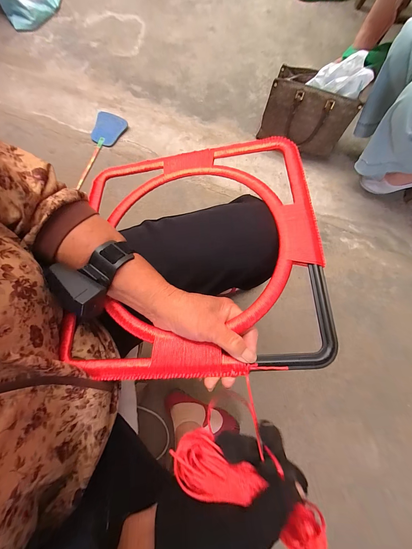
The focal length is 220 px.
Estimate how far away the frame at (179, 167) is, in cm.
30.7
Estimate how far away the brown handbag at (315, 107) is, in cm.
83.7
